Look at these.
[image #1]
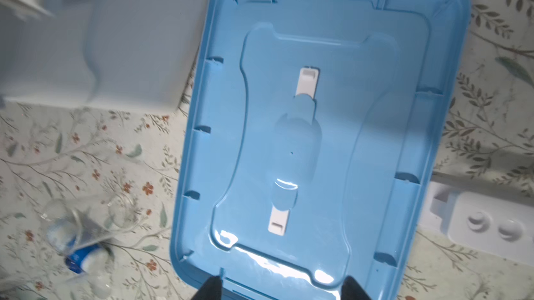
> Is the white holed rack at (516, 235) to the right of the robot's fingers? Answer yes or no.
Yes
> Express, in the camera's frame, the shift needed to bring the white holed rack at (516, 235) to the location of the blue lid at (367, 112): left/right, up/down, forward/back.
7.6cm left; 9.2cm up; 6.1cm forward
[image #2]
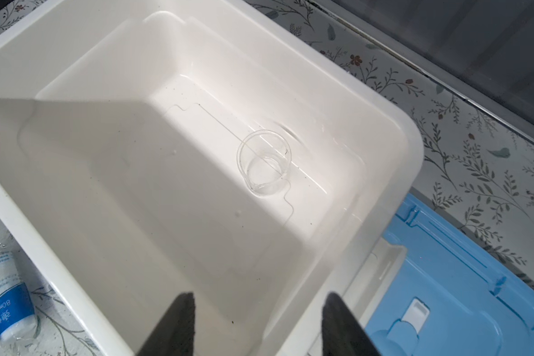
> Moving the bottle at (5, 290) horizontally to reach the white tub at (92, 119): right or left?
Right
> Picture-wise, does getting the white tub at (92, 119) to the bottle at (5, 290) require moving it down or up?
Down
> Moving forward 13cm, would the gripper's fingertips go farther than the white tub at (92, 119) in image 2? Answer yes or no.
No
